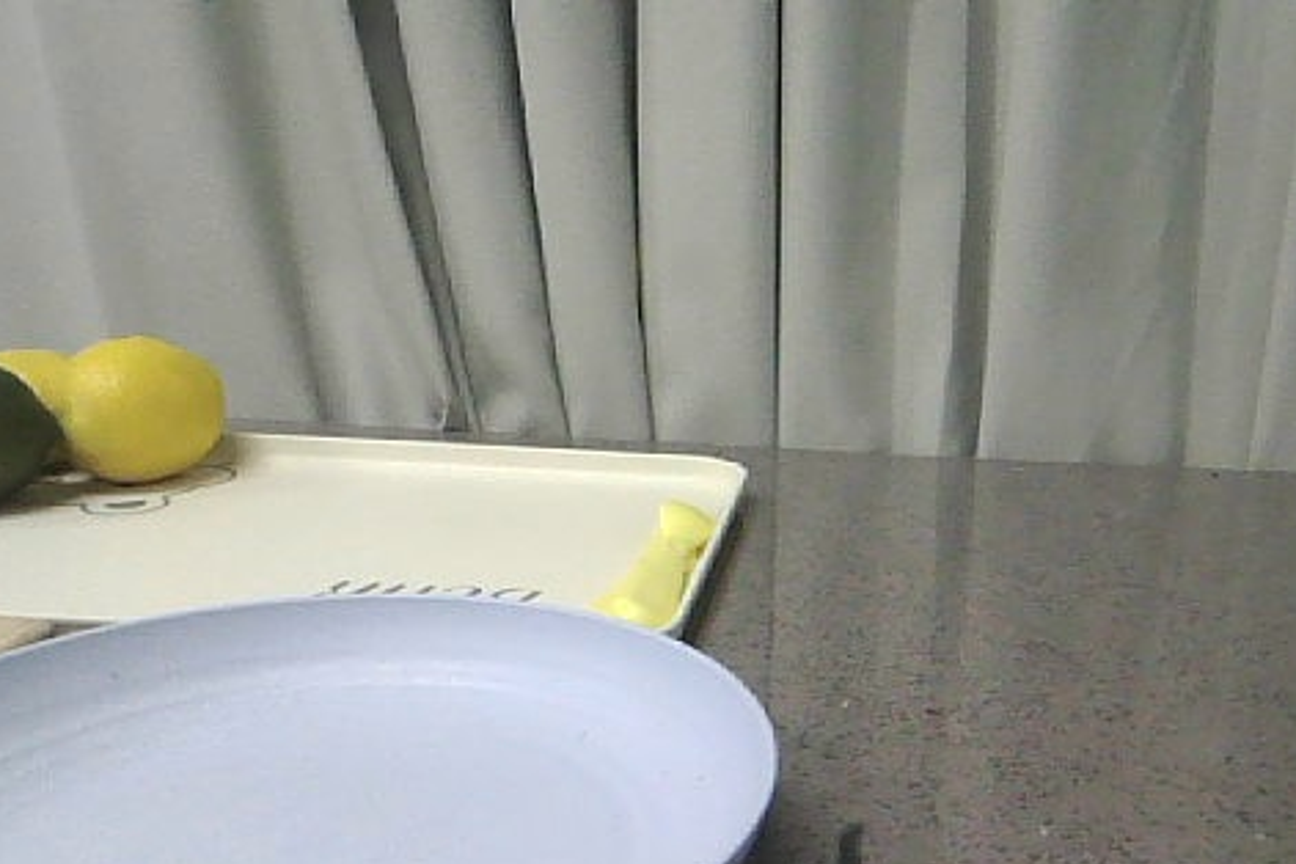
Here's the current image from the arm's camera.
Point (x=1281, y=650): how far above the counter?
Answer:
approximately 0.000 meters
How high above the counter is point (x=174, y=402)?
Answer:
approximately 0.047 meters
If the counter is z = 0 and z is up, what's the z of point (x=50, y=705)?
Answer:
approximately 0.019 meters
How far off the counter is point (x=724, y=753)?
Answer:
approximately 0.022 meters
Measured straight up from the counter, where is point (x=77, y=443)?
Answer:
approximately 0.033 meters
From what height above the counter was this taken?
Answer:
approximately 0.174 meters
